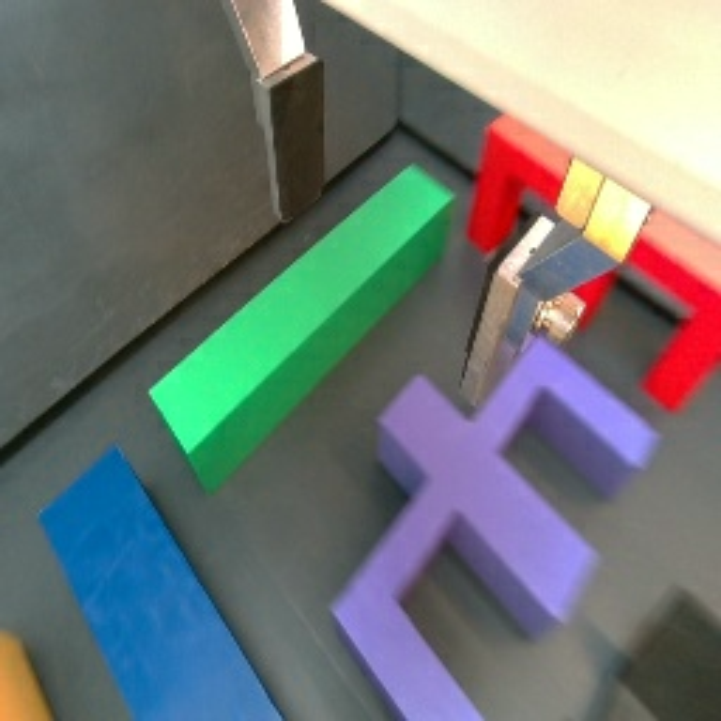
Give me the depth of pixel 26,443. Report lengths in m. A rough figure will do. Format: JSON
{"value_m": 0.24}
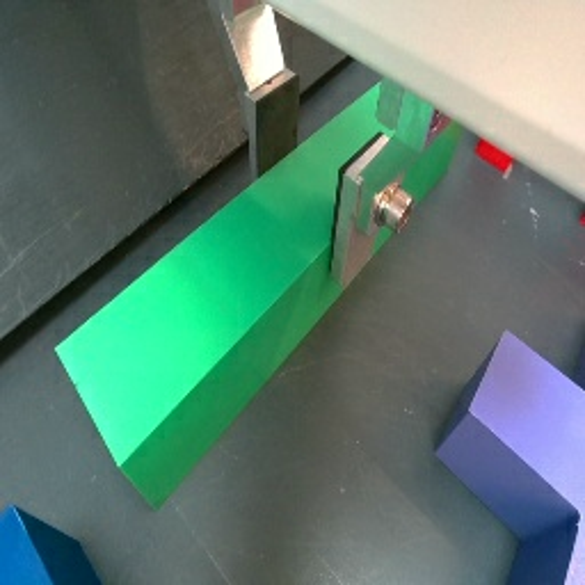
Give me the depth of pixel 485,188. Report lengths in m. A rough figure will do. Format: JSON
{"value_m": 0.20}
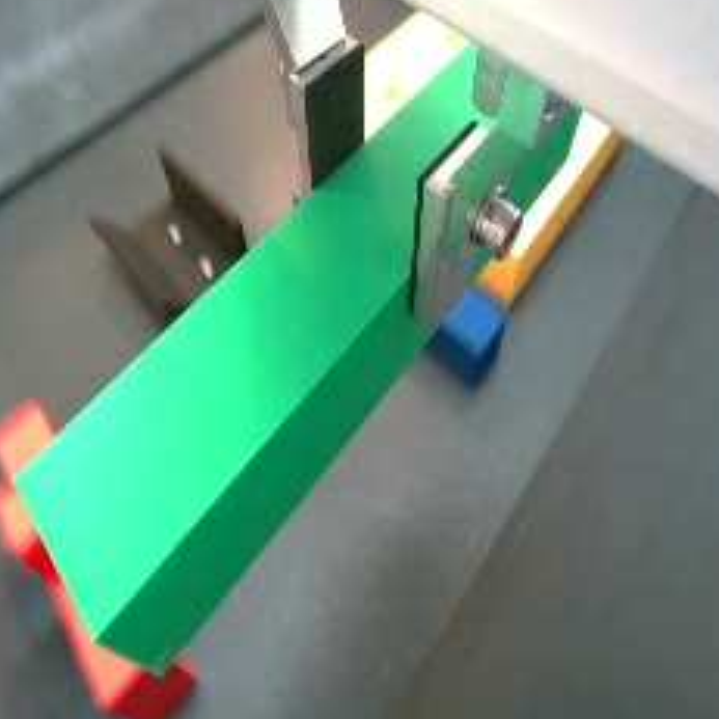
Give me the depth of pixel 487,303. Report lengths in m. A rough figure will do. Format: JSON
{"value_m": 0.37}
